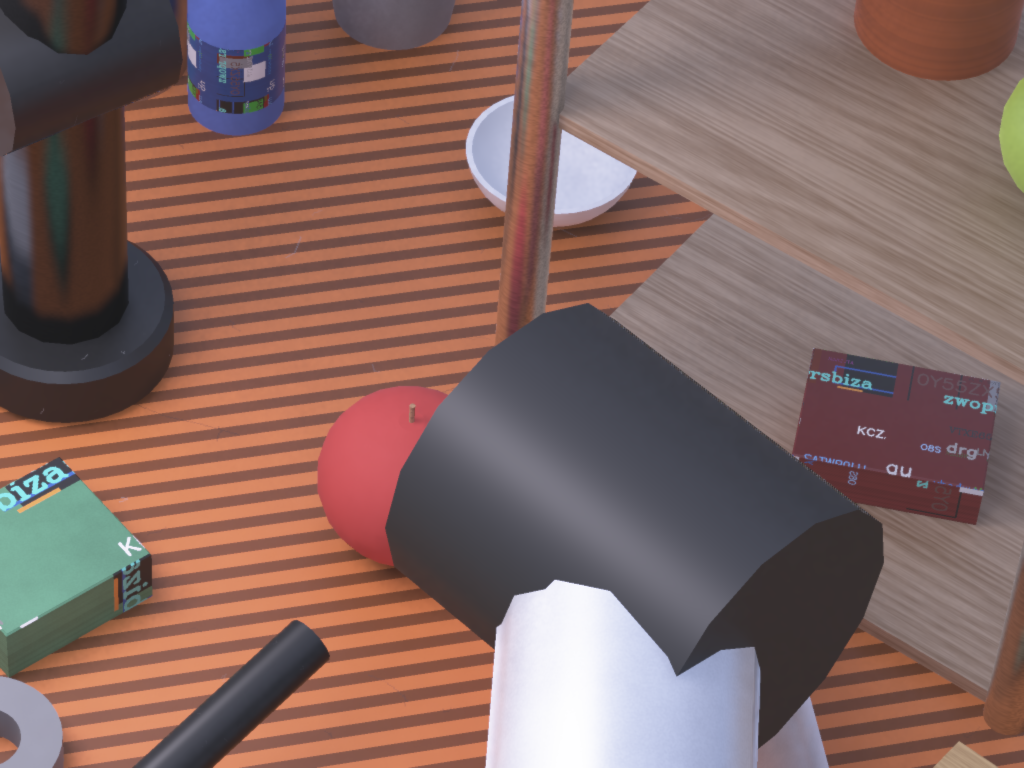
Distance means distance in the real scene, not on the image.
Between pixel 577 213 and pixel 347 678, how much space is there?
0.29 meters

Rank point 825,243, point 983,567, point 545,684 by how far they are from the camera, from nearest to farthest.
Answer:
point 545,684
point 825,243
point 983,567

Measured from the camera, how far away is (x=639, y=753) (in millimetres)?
1128

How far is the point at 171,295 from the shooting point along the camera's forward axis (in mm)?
1874

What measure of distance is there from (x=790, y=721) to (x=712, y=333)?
0.64m

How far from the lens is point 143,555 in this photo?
177.0 centimetres

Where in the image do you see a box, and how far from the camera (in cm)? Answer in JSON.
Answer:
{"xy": [898, 434], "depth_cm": 183.8}

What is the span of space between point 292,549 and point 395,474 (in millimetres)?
83

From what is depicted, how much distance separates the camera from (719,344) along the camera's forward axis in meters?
1.91

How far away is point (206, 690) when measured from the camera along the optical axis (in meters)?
1.76

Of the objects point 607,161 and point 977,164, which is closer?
point 977,164

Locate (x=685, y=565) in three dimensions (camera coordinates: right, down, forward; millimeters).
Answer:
(50, 52, 1148)

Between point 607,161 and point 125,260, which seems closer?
point 125,260

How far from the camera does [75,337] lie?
1.84m

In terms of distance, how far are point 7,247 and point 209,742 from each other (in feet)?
1.03

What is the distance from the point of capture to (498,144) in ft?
6.50

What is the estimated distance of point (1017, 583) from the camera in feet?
5.58

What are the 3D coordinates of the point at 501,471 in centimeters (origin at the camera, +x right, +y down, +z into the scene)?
(-0.3, 2.6, 117.6)
